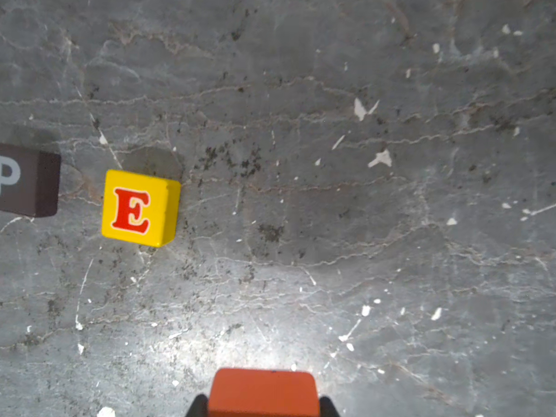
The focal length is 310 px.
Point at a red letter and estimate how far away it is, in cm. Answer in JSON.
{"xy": [129, 198], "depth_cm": 13.9}
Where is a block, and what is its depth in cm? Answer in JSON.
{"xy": [16, 173], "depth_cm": 14.4}
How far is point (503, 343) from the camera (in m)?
0.162
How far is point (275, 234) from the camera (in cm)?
15.8
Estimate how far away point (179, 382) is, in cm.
17.1
